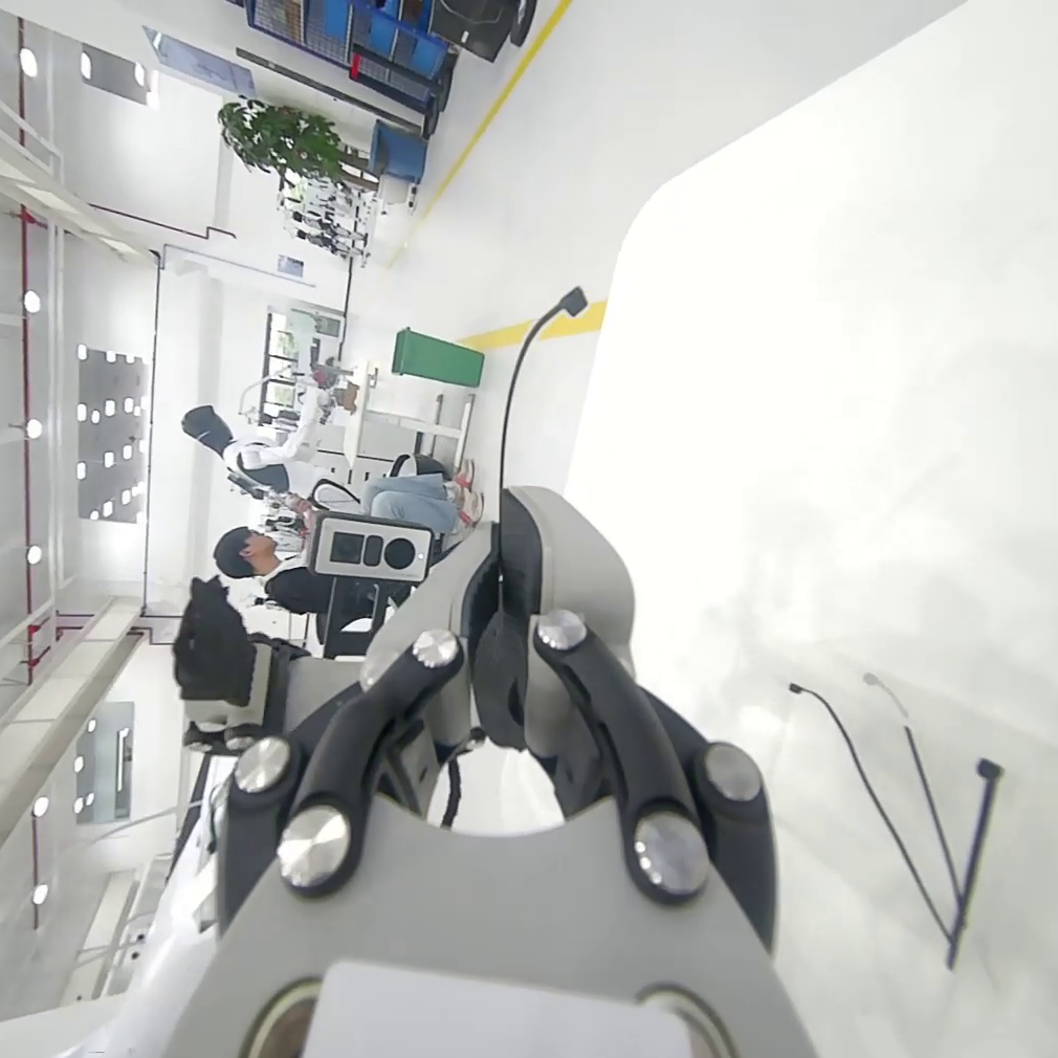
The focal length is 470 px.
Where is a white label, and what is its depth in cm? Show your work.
Location: (394, 1035)
Edge pixels: (310, 1033), (687, 1033)
Size in the image = 687 - 310 = 377 px
True size: about 3.3 cm
Depth = focal length * true size / size in the image = 470 * 3.3 / 377 = 4.1 cm
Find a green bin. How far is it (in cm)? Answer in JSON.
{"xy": [417, 355], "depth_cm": 242.2}
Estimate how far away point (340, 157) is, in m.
4.232
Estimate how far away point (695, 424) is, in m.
0.300
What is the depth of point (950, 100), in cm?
19.5
